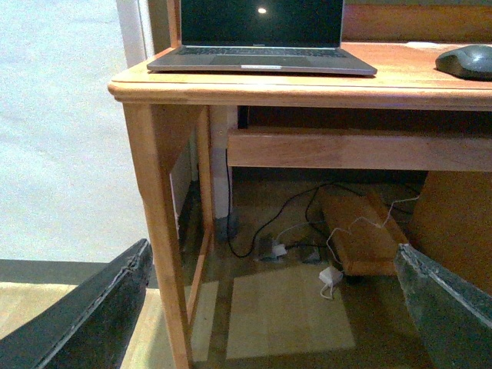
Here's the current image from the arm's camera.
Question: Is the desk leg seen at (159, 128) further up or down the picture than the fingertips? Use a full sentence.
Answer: In the picture, the desk leg seen at (159, 128) appears further up.

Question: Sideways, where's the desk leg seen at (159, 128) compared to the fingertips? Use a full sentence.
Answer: The lateral move that lines the hand up with the desk leg seen at (159, 128) is 0.127 m to the left.

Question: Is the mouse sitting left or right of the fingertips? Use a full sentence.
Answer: Relative to my fingers, the mouse is on my right.

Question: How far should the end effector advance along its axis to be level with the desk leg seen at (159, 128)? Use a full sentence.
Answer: Measured along the approach axis, the fingertips are short of the desk leg seen at (159, 128) by 0.332 m.

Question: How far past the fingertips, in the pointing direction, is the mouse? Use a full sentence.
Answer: In the gripper's forward direction, the gap from the tips to the mouse measures 0.341 m.

